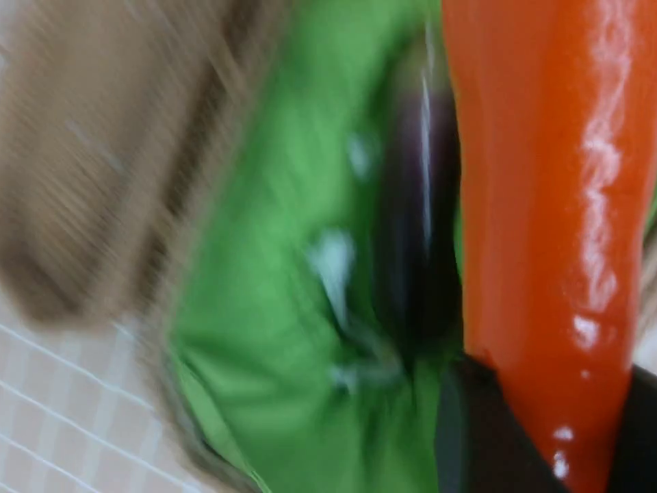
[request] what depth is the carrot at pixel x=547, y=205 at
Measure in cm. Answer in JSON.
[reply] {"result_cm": 9}
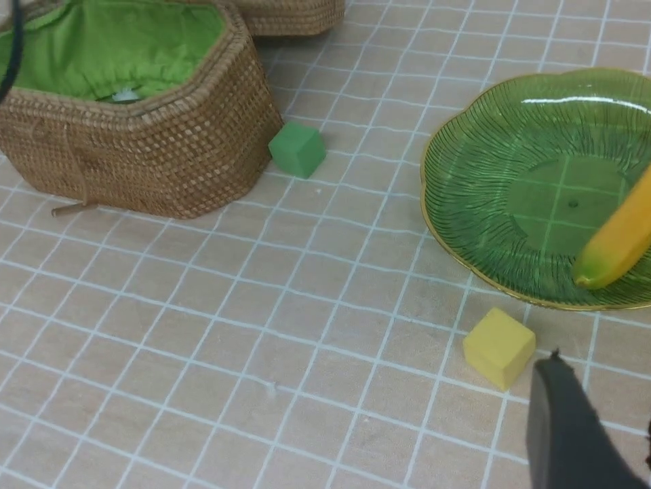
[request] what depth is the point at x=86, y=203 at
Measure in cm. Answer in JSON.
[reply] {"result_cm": 65}
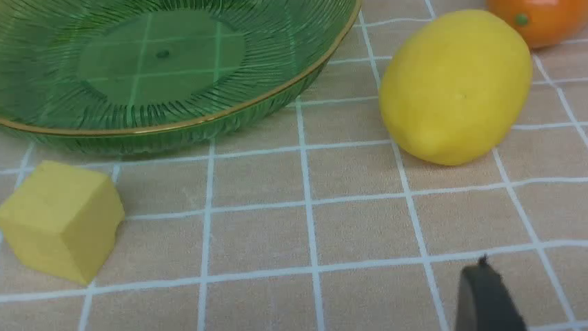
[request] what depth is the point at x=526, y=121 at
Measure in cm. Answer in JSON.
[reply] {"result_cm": 32}
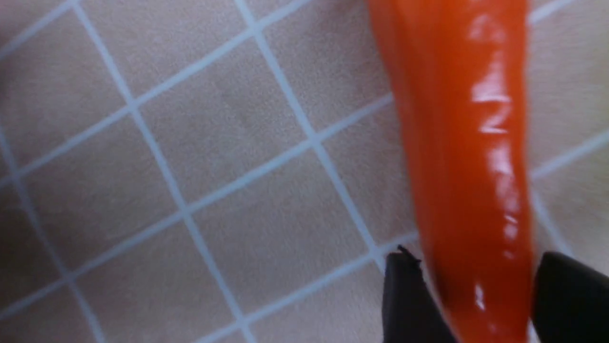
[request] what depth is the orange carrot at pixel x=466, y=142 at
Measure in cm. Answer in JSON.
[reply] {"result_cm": 9}
